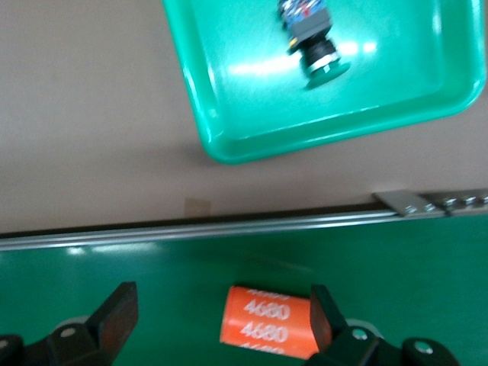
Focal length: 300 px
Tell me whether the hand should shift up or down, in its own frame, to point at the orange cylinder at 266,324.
It's down.
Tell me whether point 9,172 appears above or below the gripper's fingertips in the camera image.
In the camera image, point 9,172 is above the gripper's fingertips.
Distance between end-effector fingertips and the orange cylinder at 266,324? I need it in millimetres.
100 millimetres in a straight line.
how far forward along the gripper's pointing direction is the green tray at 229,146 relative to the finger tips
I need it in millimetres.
Around 141 millimetres to go.
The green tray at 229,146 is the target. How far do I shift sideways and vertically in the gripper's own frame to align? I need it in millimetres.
Shift 5 millimetres to the left and 82 millimetres up.
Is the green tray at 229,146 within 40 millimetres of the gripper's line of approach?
Nope.
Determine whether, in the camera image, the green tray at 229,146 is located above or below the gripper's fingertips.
The green tray at 229,146 appears above the gripper's fingertips in the camera image.
